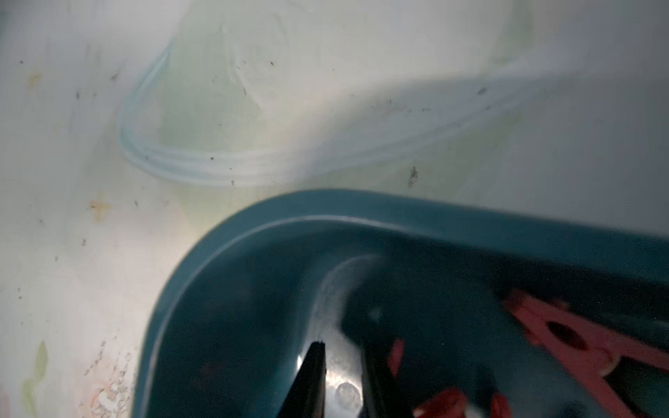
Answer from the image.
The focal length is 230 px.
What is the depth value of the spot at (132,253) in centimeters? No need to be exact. 16
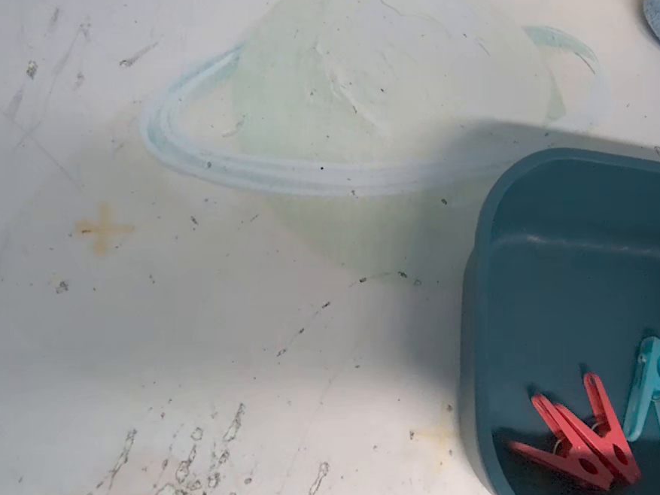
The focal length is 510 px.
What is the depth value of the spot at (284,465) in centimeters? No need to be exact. 24
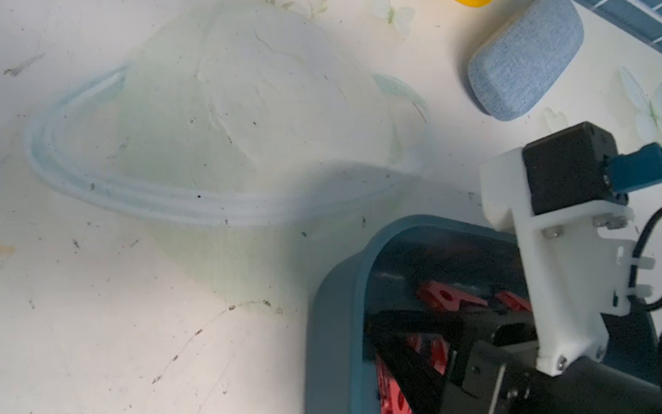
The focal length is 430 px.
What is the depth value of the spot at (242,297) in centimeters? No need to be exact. 24
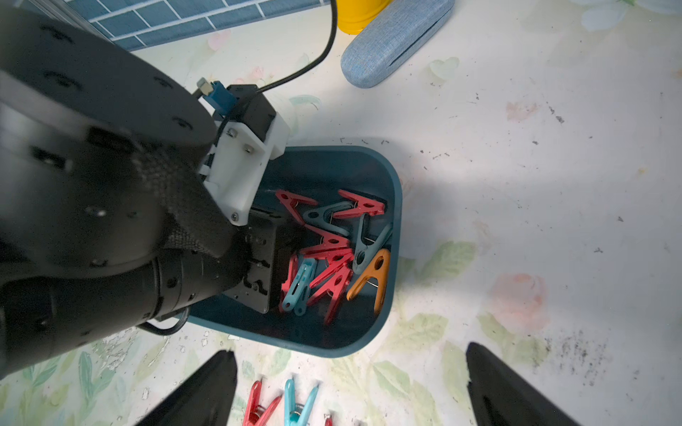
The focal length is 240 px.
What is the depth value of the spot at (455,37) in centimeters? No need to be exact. 31
